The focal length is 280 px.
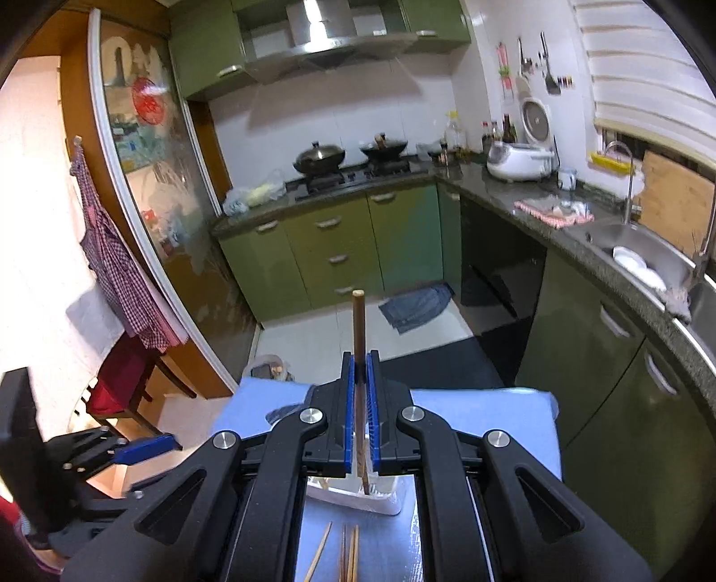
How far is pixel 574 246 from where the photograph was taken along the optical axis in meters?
0.562

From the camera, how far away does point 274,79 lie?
1.349 metres

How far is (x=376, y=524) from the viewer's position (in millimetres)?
284

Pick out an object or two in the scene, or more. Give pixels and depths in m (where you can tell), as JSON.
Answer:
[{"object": "holder", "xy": [385, 504], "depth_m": 0.220}, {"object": "long brown chopstick", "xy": [358, 331]}]

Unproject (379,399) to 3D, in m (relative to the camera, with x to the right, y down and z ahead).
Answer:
(0.008, 0.036, 0.091)

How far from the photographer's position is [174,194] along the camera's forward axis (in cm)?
108.5

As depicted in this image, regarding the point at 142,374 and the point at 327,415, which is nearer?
the point at 327,415

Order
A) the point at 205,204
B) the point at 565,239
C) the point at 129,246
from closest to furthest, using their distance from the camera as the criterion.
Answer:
the point at 565,239 → the point at 129,246 → the point at 205,204

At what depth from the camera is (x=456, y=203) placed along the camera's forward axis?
1.225 meters

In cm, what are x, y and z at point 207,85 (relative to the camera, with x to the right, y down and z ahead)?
(-84.7, -120.5, 106.1)

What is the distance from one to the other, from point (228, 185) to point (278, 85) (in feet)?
2.646

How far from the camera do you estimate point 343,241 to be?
5.120 ft

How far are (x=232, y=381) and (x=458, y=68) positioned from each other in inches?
96.35

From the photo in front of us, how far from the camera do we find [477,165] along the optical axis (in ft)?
4.522

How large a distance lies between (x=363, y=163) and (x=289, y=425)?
6.538 ft

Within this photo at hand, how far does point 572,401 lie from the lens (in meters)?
0.618

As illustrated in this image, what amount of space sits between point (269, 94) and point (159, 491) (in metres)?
2.078

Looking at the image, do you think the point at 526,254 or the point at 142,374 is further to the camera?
the point at 142,374
